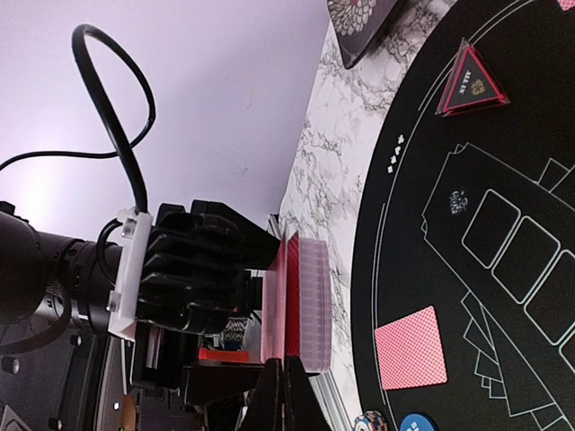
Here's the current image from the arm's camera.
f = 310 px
Compare the depth of pixel [61, 220] and pixel [220, 17]. Which is farther?
1: pixel [220, 17] 2: pixel [61, 220]
Answer: 2
How far does the camera sit from pixel [332, 123]?
1: 64 cm 2: 44 cm
Answer: 2
Depth estimate for pixel [477, 200], please.
1: 83 cm 2: 31 cm 3: 51 cm 4: 19 cm
Answer: 4
